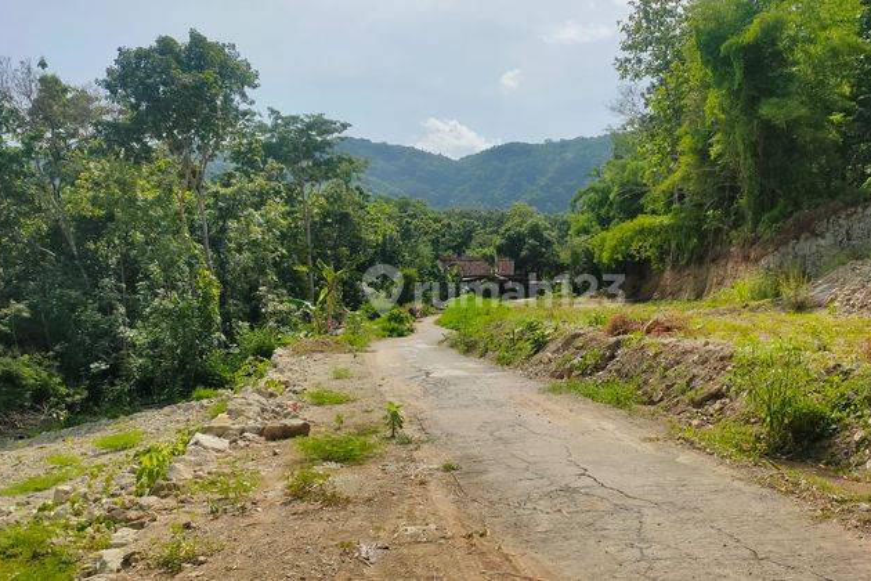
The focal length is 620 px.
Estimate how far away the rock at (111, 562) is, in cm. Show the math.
Edge pixels: (97, 557), (130, 557)
True size ≈ 23.7 cm
Size in the image = 130 − 97 = 33 px
Distance = focal length × true size / size in the image = 620 × 23.7 / 33 = 445.3 cm
